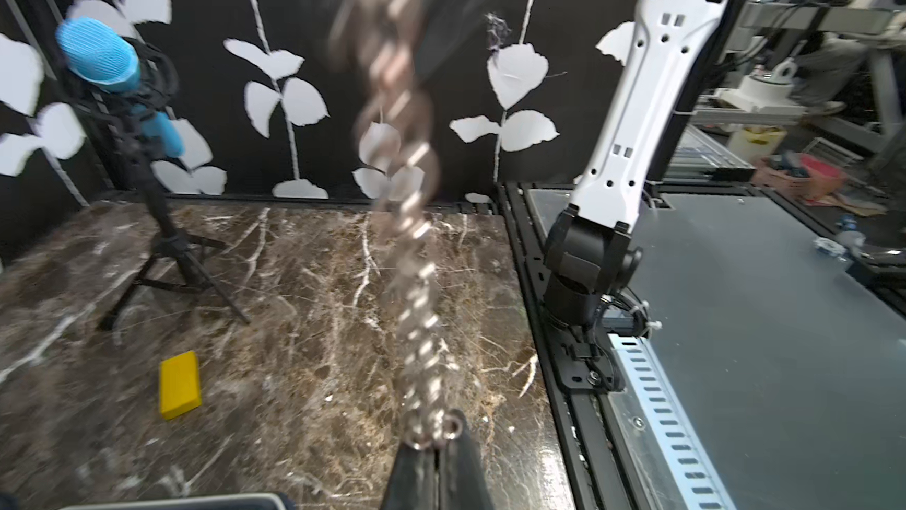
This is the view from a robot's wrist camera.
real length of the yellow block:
5.9cm
